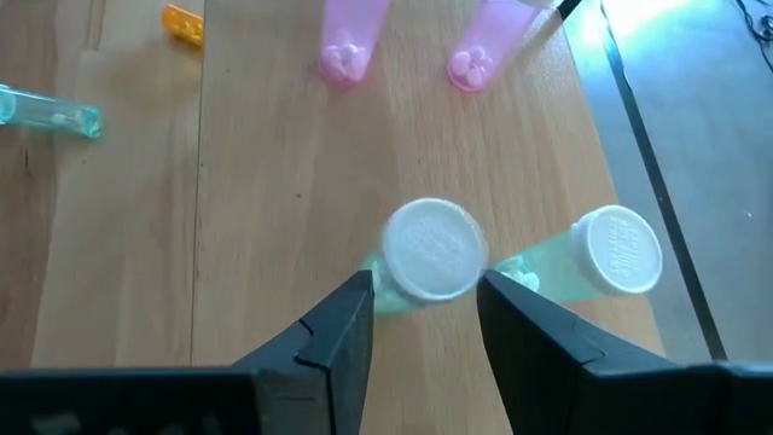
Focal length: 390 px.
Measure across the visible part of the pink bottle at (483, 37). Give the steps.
Physical size ≈ 2.2 cm
Opposite edges: (469, 28), (508, 53)
Size in the image = √((508 − 469)² + (53 − 28)²) = 46 px
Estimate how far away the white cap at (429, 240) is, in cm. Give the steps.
Physical size ≈ 2.6 cm
Opposite edges: (407, 204), (461, 293)
Size in the image = √((461 − 407)² + (293 − 204)²) = 104 px
Distance from the camera = focal length × physical size / size in the image = 390 × 2.6 / 104 = 9.8 cm
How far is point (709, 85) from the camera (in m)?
1.902
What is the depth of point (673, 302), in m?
1.430
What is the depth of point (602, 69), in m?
1.742
